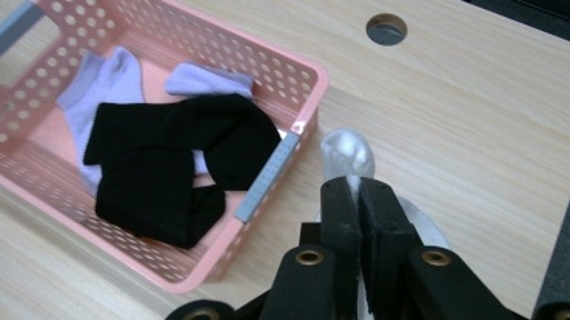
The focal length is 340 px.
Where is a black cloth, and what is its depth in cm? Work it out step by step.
Position in the image: (147, 134)
Opposite edges: (178, 104), (189, 246)
Size in pixels = sqrt((189 - 178)**2 + (246 - 104)**2) = 142 px
Actual size ~ 14.0 cm
Distance = focal length * actual size / size in pixels = 340 * 14.0 / 142 = 33.5 cm
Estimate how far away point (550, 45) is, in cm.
38.7
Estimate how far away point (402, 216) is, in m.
0.084
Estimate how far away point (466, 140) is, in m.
0.351
